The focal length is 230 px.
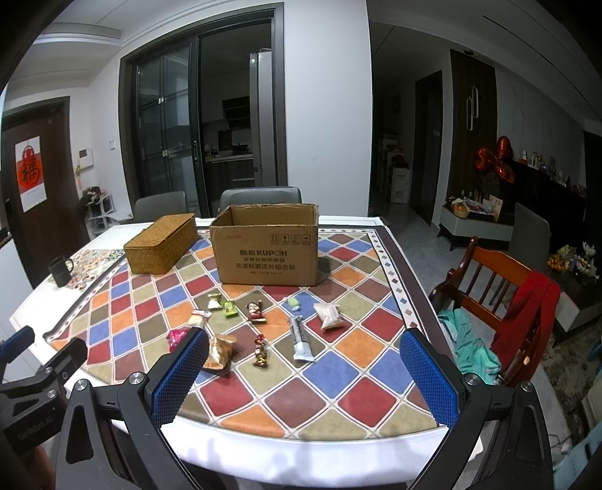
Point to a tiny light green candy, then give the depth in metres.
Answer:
(293, 304), 0.463 metres

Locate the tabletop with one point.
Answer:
(263, 448)

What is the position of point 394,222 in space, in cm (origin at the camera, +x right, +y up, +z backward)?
(117.4, 48.6, -284.4)

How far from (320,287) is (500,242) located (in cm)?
286.4

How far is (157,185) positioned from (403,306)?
7.206ft

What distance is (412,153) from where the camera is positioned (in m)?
3.09

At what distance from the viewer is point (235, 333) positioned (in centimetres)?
40.5

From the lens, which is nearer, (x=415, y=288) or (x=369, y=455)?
(x=369, y=455)

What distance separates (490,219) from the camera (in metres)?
1.92

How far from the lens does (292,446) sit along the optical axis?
227 mm

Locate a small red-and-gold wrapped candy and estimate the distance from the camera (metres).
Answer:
(260, 351), 0.351 metres

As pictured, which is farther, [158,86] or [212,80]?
[212,80]

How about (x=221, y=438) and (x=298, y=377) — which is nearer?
(x=221, y=438)

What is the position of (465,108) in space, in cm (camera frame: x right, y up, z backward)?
(171.6, 160.6, -162.1)

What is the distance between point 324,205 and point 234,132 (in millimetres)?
2846

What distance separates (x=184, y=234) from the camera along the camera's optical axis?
67.4cm

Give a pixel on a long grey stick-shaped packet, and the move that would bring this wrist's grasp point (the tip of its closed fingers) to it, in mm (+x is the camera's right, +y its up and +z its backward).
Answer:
(301, 339), offset (-6, -97, -245)

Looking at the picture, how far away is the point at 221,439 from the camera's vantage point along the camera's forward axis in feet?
0.75

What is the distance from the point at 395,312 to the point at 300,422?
286 millimetres

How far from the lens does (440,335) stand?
371 millimetres

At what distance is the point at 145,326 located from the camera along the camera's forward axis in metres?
0.40
